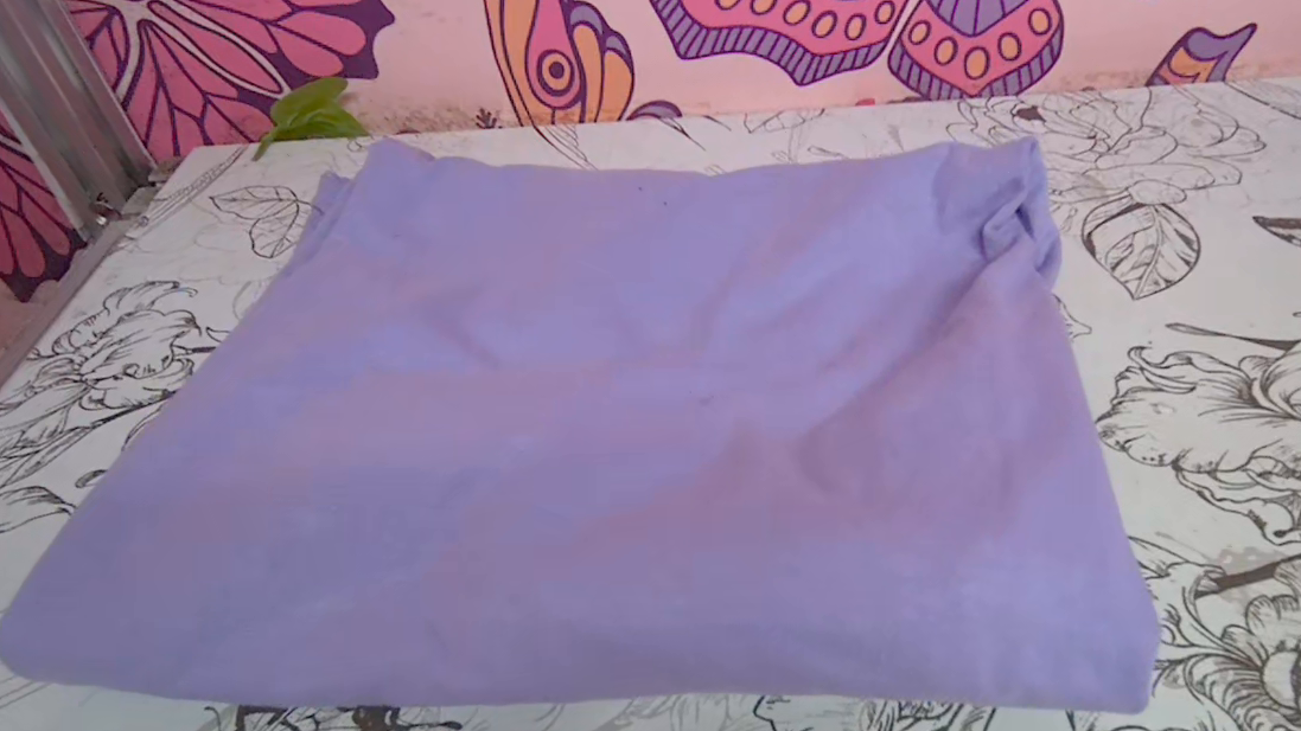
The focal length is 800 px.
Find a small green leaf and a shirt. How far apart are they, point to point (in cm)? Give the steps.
Small green leaf: pixel (304, 109), depth: about 40.0 cm
Shirt: pixel (598, 450), depth: about 21.4 cm
Gap across the image: about 24.3 cm
Depth gap = 40.0 - 21.4 = 18.6 cm
Straight-line distance = sqrt(gap across the image^2 + depth gap^2) = sqrt(24.3^2 + 18.6^2) = 30.6 cm
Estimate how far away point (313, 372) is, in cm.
23.8
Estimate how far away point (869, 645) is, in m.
0.173
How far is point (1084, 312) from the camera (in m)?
0.291
